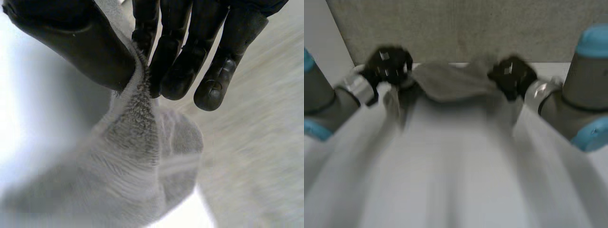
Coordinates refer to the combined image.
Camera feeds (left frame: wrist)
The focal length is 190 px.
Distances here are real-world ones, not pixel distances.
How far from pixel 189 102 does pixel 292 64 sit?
303 millimetres

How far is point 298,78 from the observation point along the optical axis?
487mm

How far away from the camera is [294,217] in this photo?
0.463 metres

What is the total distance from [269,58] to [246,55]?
64 mm

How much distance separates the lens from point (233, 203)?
539 millimetres

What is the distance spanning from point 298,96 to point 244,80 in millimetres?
141

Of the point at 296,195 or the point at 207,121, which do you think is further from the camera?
the point at 207,121

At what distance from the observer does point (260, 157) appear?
0.514 metres

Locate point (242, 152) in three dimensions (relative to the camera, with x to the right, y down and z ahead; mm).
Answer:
(268, 116, 540)

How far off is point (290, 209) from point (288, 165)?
10.9 centimetres

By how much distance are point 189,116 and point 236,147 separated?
174 millimetres

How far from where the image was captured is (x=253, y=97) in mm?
539

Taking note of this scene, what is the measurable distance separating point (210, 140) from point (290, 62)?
0.307 m

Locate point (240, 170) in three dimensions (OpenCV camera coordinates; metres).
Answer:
(0.262, 0.167, 0.537)

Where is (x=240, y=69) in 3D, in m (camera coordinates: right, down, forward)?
(0.276, -0.132, 0.567)

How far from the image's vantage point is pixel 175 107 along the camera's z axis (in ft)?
2.199

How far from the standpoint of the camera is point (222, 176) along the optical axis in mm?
563

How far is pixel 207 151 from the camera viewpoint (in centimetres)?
59.5

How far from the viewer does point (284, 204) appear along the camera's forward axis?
0.476 meters
